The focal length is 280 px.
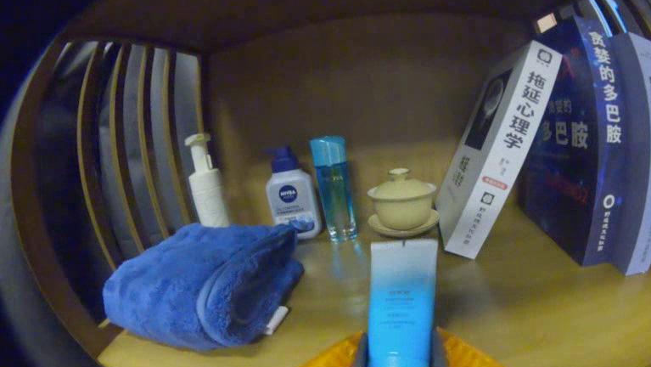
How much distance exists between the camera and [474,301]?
0.541 feet

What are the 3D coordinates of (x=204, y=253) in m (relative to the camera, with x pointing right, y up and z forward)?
(-0.103, -0.059, 0.208)

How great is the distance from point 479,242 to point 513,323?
0.105 m

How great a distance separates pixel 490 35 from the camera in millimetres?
326

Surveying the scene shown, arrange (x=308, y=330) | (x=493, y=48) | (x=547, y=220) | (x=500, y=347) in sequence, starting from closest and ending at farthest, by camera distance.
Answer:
(x=500, y=347), (x=308, y=330), (x=547, y=220), (x=493, y=48)

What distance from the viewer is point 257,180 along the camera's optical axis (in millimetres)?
438

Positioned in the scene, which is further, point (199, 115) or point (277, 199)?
point (199, 115)

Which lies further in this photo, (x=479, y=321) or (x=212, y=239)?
(x=212, y=239)

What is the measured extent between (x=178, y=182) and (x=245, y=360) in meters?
0.279

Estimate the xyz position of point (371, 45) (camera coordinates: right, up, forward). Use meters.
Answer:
(0.051, 0.241, 0.368)

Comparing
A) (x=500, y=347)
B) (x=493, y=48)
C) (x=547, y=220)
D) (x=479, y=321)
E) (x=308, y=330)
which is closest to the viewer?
(x=500, y=347)

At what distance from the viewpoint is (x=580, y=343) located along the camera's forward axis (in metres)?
0.083

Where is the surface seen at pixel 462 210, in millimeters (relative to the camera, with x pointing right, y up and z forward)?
(121, -25, 226)

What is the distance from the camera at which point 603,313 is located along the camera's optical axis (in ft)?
0.312

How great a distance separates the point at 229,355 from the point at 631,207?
34.4 cm

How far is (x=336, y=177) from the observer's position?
0.326 metres

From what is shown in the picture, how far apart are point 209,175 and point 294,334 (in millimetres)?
251

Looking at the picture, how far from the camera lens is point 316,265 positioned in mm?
284

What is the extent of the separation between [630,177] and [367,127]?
1.093ft

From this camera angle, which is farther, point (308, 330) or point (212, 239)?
point (212, 239)

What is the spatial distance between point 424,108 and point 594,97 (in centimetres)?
25.0

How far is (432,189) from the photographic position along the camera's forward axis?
0.977 feet

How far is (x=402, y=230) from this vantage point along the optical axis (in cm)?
30.0
